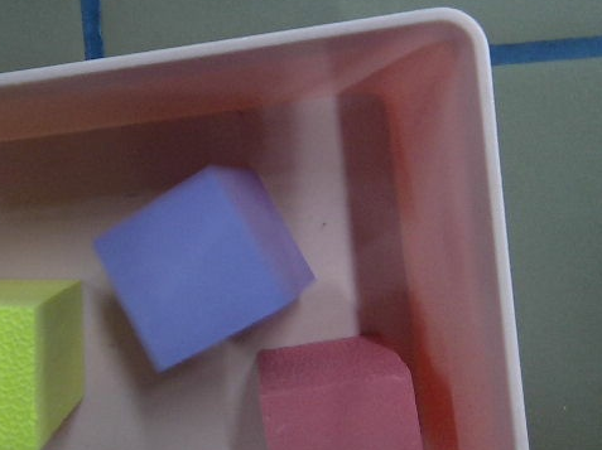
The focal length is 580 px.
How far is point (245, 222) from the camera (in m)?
0.233
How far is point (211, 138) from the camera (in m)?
0.292
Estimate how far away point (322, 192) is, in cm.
28.9
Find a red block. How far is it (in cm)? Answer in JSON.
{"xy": [338, 401], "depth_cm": 23.3}
